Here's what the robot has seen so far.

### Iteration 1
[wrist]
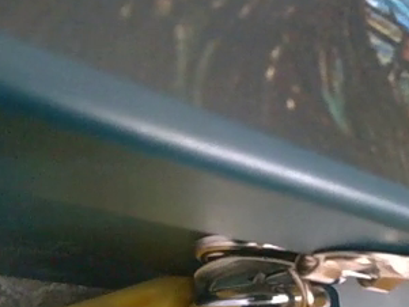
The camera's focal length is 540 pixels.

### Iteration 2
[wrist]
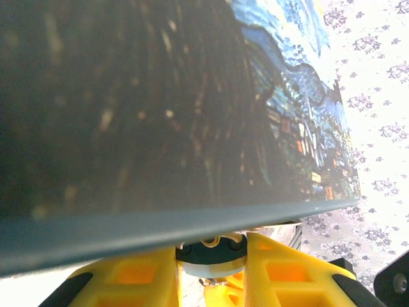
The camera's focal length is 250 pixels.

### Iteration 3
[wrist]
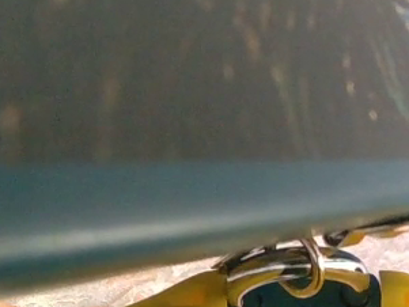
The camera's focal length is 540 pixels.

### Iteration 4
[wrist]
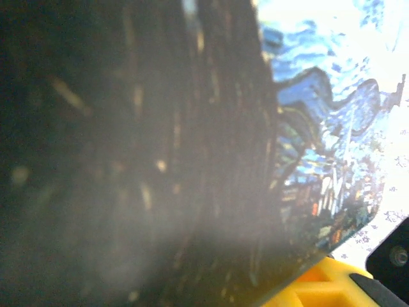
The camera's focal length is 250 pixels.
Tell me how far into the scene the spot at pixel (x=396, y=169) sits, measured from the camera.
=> 19.7 inches
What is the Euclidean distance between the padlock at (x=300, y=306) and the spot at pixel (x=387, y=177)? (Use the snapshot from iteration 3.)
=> 1.5 inches
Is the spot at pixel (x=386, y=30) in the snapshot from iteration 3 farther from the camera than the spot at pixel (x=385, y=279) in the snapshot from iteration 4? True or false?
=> False
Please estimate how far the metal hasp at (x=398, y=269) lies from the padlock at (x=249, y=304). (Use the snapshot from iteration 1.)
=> 0.8 inches
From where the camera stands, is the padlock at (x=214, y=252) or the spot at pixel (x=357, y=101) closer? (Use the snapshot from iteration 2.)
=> The padlock at (x=214, y=252)
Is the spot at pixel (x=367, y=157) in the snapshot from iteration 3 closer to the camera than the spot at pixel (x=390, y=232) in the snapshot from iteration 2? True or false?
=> True
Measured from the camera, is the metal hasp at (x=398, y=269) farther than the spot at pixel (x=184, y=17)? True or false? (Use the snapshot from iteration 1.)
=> True
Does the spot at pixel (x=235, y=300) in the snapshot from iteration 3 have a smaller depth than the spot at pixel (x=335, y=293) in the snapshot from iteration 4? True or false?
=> False
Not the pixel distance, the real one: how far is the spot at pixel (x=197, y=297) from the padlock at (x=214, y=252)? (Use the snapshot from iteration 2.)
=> 7.6 inches
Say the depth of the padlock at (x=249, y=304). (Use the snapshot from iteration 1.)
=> 2.9 inches
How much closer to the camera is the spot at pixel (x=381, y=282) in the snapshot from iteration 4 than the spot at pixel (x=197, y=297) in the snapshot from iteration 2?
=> 4.6 inches
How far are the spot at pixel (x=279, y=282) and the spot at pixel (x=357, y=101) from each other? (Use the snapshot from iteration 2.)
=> 22.6 inches
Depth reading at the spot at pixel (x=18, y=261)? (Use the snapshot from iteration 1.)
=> 3.3 inches
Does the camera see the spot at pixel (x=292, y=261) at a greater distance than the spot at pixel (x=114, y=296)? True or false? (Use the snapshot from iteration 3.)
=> False
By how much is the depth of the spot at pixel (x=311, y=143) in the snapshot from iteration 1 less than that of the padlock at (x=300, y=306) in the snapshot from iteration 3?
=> 1.4 inches
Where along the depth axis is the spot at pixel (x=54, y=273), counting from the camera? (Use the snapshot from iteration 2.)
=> 4.9 inches
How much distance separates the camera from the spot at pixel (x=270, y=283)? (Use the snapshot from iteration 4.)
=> 2.0 inches
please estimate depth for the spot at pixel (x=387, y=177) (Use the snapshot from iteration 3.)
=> 2.1 inches
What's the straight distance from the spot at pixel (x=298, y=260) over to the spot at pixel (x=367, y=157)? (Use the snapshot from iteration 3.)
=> 1.3 inches
